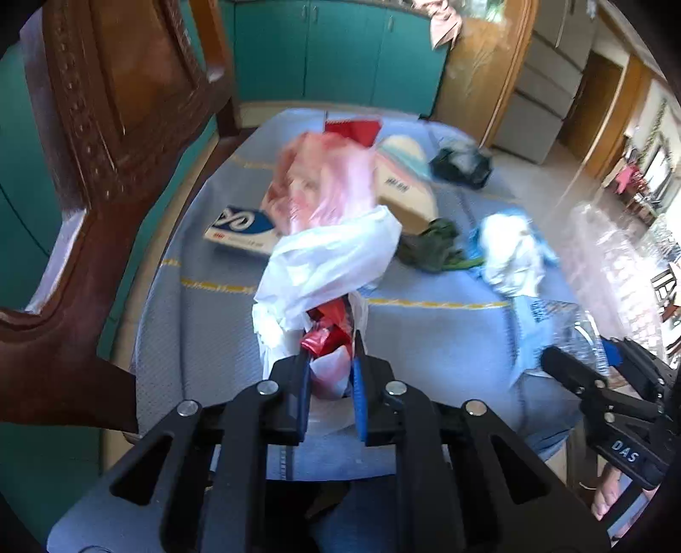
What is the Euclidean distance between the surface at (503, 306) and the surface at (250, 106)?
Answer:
1713 millimetres
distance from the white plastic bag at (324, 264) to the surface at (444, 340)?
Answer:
118 millimetres
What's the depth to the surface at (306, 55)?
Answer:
1102 millimetres
